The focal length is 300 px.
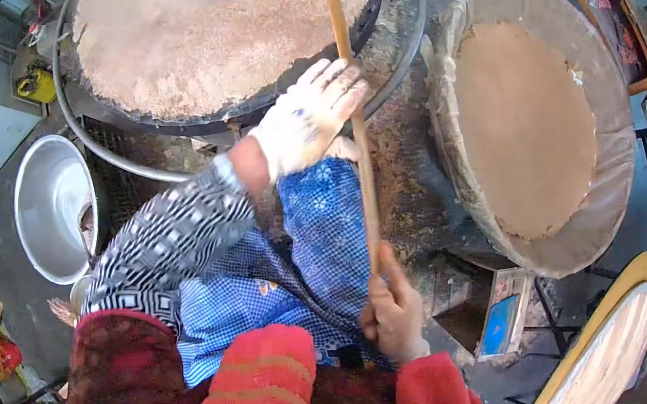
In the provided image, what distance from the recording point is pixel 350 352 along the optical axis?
1.208 feet

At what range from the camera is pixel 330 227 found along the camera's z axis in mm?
457

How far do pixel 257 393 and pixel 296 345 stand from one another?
0.168ft

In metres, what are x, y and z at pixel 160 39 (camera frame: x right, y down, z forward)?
(-0.271, -0.271, 0.390)

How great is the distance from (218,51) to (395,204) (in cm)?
72.7

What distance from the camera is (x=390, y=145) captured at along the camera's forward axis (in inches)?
37.14

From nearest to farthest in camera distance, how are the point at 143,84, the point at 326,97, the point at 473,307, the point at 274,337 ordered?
the point at 274,337, the point at 326,97, the point at 143,84, the point at 473,307

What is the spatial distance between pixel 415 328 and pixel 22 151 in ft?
5.67

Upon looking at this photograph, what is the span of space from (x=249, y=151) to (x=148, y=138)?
815mm

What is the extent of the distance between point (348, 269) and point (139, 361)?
1.044 feet

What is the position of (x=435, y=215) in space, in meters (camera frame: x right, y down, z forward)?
(0.383, 0.052, 0.970)

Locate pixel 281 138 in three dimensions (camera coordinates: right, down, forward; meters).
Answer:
(-0.047, -0.071, 0.328)

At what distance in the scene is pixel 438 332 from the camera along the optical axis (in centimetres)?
97.4

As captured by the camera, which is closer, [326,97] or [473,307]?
[326,97]

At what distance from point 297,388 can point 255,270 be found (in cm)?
35.4

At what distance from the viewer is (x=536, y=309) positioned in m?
1.05

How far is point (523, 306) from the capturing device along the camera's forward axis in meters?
0.63

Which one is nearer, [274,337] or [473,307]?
[274,337]

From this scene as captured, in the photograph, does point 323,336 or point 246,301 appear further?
point 246,301

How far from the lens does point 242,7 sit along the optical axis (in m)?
0.40

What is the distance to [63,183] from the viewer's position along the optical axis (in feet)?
2.23

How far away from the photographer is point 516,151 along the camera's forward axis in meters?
0.67

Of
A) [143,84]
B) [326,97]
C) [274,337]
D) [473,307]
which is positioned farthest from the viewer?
[473,307]
